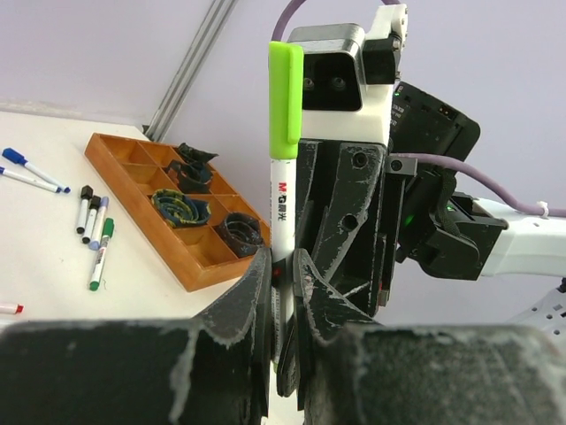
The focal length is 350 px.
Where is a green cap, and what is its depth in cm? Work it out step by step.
Position in the image: (286, 57)
Endpoints: (286, 43), (286, 158)
Span in the image = 158 - 43 = 115 px
True span: about 3.9 cm
Depth = focal length * true span / span in the image = 350 * 3.9 / 115 = 11.9 cm
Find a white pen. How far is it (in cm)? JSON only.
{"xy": [14, 176], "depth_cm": 48.4}
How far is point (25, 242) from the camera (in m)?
0.42
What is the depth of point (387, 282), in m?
0.21
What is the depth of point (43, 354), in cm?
3.2
